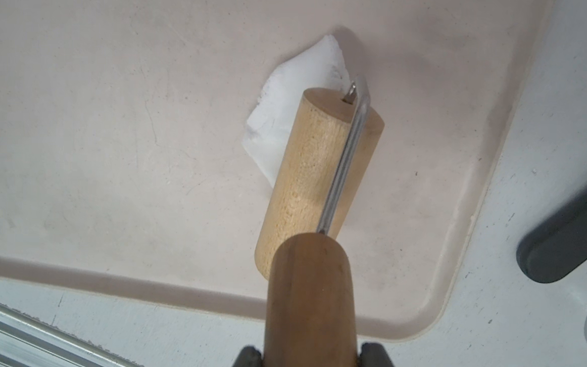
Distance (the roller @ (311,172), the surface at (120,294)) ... 187 mm.
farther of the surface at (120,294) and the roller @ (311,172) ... The surface at (120,294).
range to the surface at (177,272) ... 248 mm.
